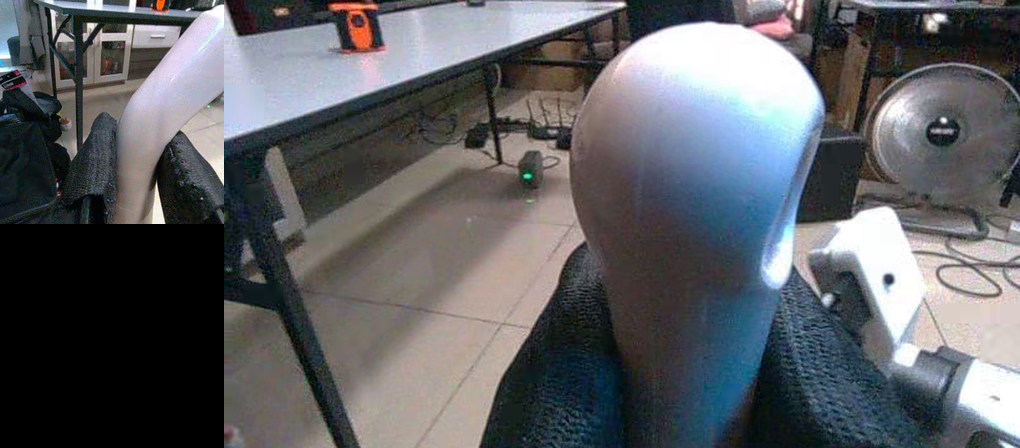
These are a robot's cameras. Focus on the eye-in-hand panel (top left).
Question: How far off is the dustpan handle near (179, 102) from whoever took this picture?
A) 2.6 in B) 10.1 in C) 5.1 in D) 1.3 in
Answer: A) 2.6 in

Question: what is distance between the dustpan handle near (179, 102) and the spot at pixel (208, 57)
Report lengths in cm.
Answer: 1.7 cm

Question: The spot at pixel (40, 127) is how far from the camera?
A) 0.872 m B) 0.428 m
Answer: A) 0.872 m

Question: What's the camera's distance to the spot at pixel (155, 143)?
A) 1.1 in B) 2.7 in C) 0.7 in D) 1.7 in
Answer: B) 2.7 in

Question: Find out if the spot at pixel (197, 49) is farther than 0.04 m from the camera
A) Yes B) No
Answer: A) Yes

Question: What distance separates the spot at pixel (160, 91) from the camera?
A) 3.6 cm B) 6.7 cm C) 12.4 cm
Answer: B) 6.7 cm

